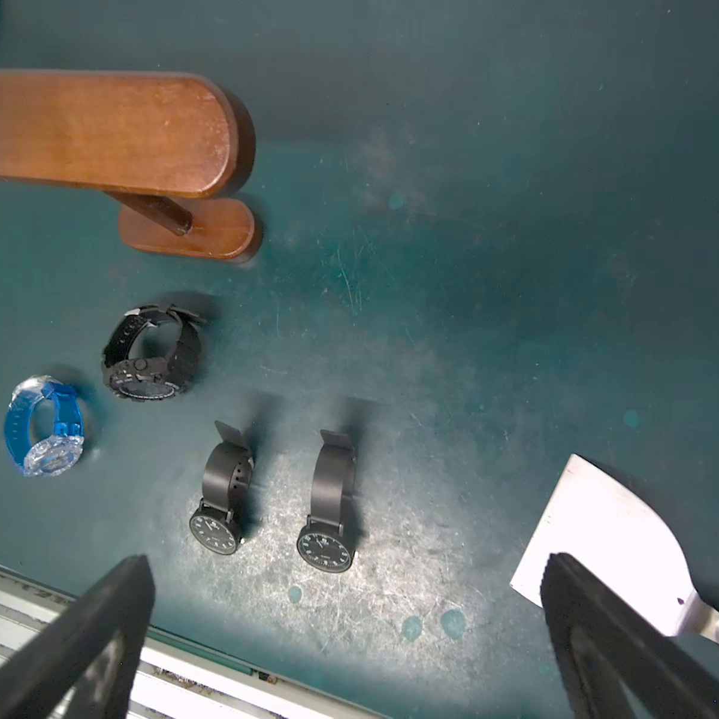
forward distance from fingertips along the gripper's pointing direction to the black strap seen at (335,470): 144 millimetres.
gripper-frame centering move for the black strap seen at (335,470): 6 millimetres left; 98 millimetres down.
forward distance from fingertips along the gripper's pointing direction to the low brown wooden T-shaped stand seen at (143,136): 139 millimetres.
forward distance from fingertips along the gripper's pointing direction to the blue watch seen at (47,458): 186 millimetres.
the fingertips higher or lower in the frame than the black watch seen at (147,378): Lower.
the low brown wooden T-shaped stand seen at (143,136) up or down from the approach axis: Up.
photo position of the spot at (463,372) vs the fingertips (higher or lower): Higher.
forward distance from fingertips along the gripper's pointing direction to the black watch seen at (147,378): 188 millimetres.
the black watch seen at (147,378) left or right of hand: Left.
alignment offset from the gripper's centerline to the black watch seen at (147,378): 143 millimetres left; 59 millimetres down.
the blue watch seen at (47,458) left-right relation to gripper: Left.
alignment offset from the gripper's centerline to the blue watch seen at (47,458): 237 millimetres left; 127 millimetres down.
